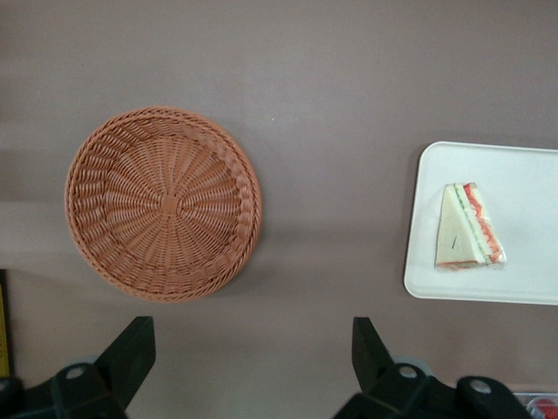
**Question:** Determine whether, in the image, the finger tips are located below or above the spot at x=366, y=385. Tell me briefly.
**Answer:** In the image, the finger tips are above the spot at x=366, y=385.

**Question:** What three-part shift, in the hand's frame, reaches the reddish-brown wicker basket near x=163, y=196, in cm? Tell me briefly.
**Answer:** 17.4cm to the left, 1.7cm up and 38.4cm forward to get there.

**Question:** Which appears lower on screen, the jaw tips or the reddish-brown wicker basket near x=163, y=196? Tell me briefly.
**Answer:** In the photo, the jaw tips appear lower than the reddish-brown wicker basket near x=163, y=196.

